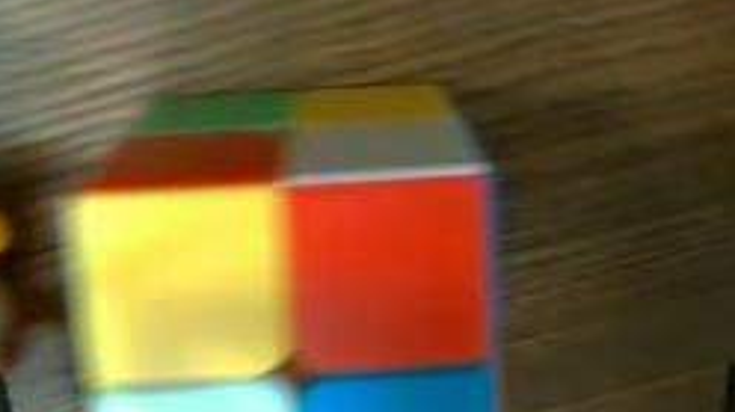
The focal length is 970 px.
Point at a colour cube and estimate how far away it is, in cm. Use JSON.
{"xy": [280, 223], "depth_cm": 11.4}
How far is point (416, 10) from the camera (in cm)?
16.1
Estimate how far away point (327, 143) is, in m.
0.129
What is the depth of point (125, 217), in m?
0.113
